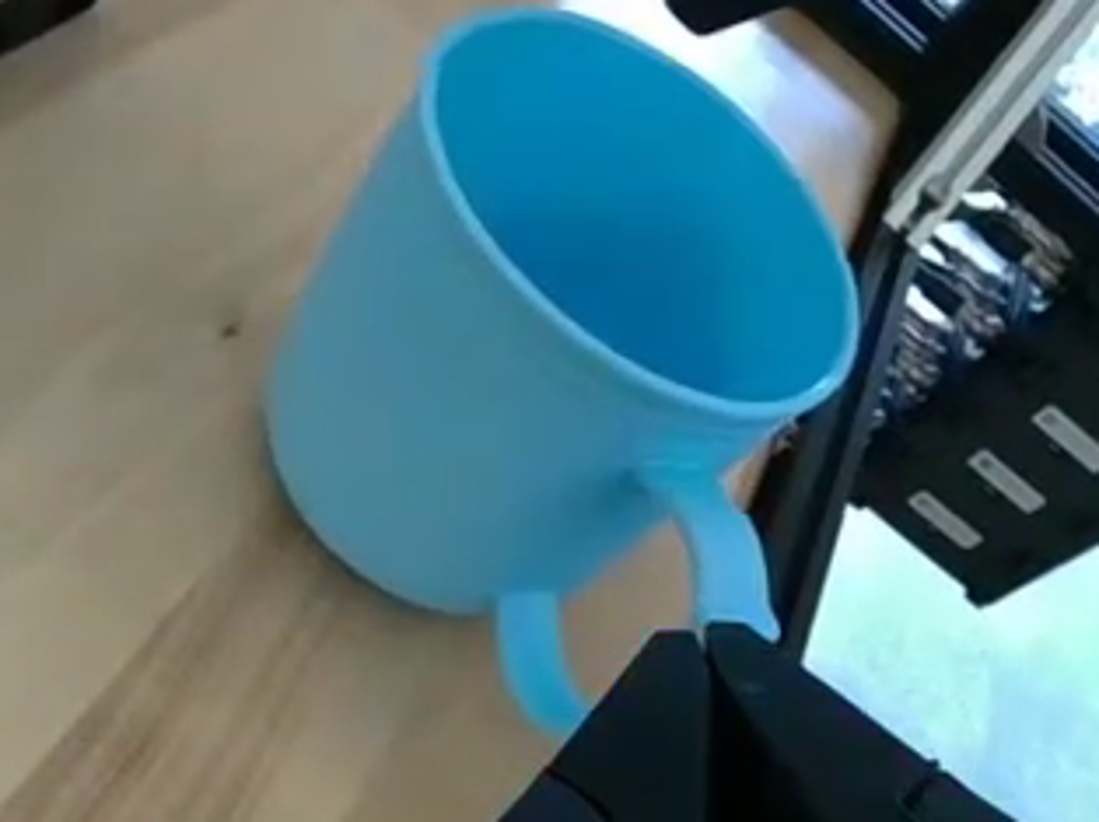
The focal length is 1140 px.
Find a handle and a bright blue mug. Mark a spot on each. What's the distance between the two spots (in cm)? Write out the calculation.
Handle: pixel (684, 487), depth ≈ 17.8 cm
Bright blue mug: pixel (568, 327), depth ≈ 15.9 cm
Difference in the image plane ≈ 2.9 cm
Depth difference = 17.8 − 15.9 = 1.9 cm
Total distance = √(difference in the image plane² + depth difference²) = √(2.9² + 1.9²) = 3.5 cm
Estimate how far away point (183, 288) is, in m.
0.24
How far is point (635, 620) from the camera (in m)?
0.27
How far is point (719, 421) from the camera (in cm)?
16.8
